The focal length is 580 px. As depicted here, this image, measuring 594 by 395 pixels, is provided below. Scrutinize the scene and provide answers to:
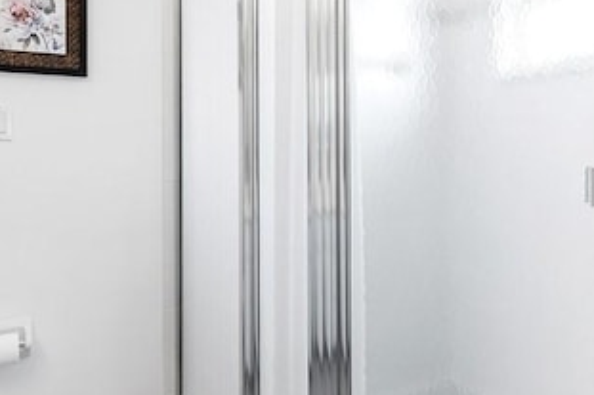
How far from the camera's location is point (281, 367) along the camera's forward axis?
1.57m

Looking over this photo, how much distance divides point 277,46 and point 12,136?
98 cm

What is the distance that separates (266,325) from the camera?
159cm

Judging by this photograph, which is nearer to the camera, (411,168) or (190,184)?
(411,168)

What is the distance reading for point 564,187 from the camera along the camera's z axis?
1.29m

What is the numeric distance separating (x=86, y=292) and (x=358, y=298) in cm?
107

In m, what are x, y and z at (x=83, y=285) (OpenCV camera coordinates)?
(-0.74, 0.30, 2.06)

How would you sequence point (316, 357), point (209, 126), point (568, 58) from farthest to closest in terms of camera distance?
point (209, 126) > point (316, 357) > point (568, 58)

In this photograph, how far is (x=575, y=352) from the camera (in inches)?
51.8

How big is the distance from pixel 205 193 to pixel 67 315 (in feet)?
2.11

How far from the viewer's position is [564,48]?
4.12 feet

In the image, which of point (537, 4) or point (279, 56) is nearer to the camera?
point (537, 4)

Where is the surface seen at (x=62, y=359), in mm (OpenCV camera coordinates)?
(-796, 544, 2041)

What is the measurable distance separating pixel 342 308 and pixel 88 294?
103cm

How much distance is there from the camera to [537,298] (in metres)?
1.34

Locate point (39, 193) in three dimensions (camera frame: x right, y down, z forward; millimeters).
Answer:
(-859, -18, 1963)

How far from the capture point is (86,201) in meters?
2.04

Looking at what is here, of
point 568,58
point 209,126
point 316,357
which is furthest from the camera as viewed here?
point 209,126

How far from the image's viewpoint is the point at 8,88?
1.89m

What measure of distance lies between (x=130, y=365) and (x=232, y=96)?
1.11m

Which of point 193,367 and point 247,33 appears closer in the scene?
point 247,33

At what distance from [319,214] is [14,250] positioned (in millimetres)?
1091

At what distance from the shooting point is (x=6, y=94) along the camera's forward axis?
188 centimetres
